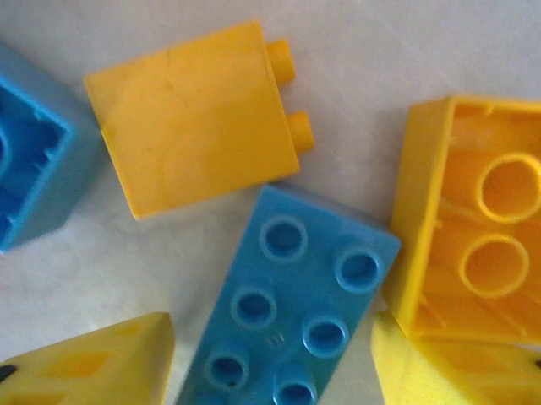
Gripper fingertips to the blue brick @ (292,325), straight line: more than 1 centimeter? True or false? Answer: True.
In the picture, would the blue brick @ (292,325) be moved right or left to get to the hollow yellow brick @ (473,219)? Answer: Right.
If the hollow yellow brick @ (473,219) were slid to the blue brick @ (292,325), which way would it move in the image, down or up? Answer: Down.
